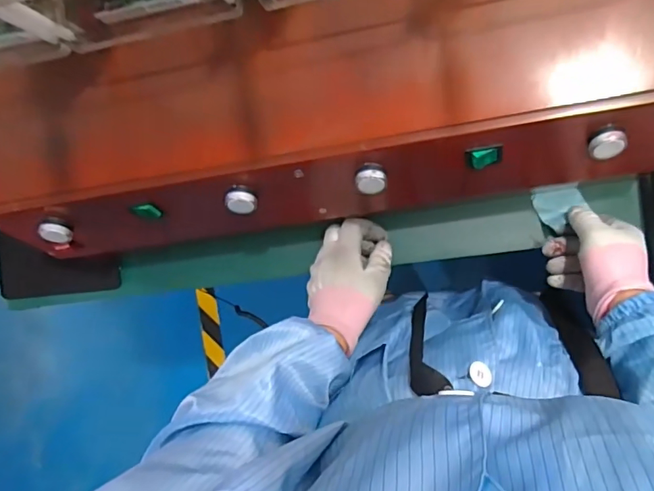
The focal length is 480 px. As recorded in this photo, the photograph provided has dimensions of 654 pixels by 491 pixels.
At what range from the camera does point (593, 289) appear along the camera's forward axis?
1.326 feet

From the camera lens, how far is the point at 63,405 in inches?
64.11

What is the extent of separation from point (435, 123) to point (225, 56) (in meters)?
0.190

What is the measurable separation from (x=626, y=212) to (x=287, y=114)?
0.360m

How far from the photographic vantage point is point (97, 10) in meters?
0.457

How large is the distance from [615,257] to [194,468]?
38.4cm

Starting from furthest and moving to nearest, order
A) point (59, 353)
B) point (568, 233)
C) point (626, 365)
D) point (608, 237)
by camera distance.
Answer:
point (59, 353)
point (568, 233)
point (608, 237)
point (626, 365)

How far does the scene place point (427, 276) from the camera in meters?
1.203

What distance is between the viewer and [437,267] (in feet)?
4.011

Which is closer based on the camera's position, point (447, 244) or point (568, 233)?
point (568, 233)

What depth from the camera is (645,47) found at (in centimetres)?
34.7

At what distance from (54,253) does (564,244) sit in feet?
1.813

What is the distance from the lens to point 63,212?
522 mm

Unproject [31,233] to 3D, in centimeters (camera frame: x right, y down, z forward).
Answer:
(-28.8, -0.9, 52.4)

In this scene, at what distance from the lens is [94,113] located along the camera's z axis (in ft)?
1.569

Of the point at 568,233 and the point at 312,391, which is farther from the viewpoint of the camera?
the point at 568,233

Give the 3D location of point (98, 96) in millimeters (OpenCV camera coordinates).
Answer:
(-202, -132, 478)

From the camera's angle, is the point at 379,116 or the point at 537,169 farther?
the point at 537,169

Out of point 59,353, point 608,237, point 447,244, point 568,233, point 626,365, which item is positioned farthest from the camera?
point 59,353

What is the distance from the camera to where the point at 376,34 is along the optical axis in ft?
1.311

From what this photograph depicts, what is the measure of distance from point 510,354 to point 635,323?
10.1 centimetres

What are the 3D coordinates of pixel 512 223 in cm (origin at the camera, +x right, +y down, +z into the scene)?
(21.2, -2.4, 52.6)

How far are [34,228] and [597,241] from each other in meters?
0.542
